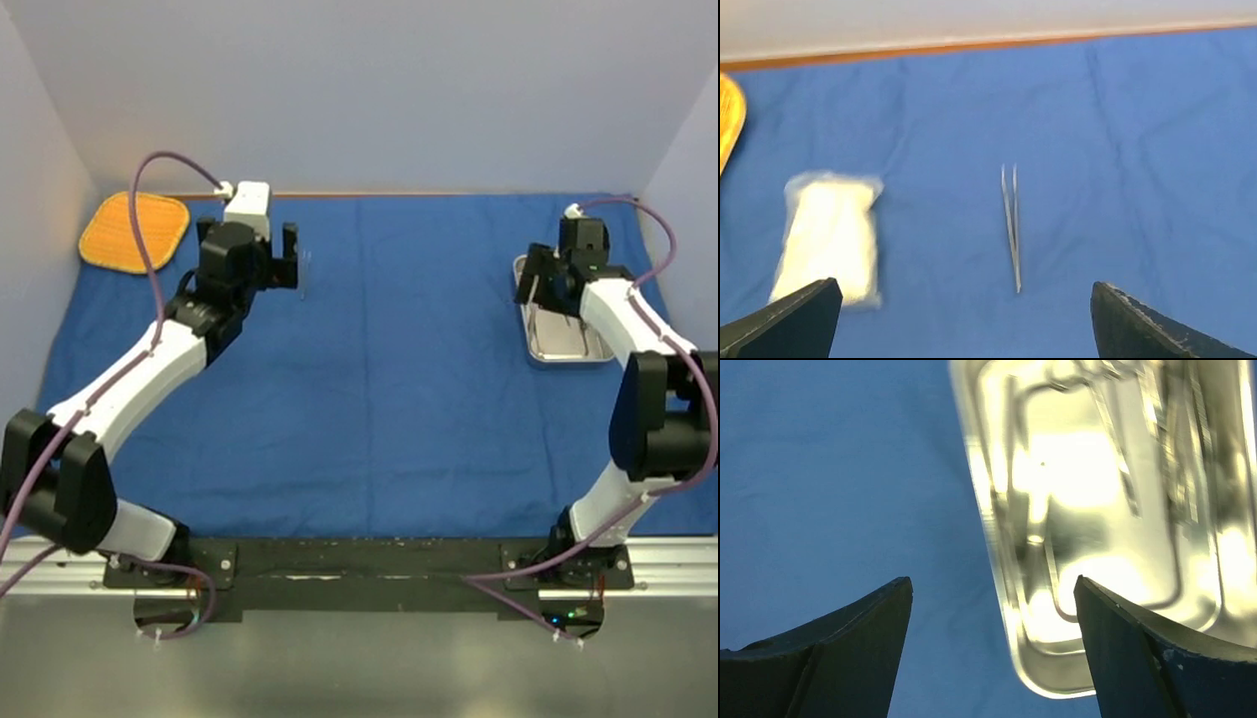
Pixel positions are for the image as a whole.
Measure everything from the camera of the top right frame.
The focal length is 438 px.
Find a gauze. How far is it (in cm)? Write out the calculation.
Pixel: (829, 240)
Opposite edges: (783, 236), (875, 241)
Size in the image = √((875 - 783)² + (241 - 236)²) = 92 px
True size ≈ 7.7 cm
Depth = focal length × true size / size in the image = 438 × 7.7 / 92 = 36.7 cm
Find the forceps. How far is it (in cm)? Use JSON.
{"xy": [1012, 227], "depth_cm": 39.1}
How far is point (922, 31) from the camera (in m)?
0.483
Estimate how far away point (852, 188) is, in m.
0.380
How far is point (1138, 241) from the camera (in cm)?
38.5
